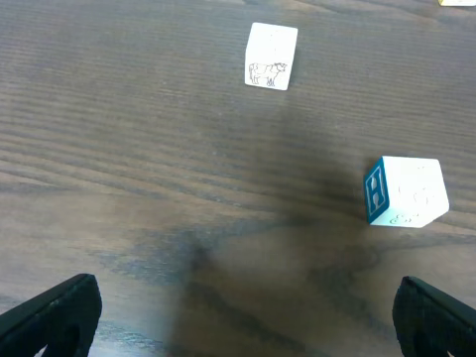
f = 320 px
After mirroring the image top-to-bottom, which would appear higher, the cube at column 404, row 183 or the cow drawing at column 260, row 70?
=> the cube
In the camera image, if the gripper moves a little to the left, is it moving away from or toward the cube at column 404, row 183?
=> away from
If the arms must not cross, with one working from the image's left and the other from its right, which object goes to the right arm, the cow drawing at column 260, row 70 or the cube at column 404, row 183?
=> the cube
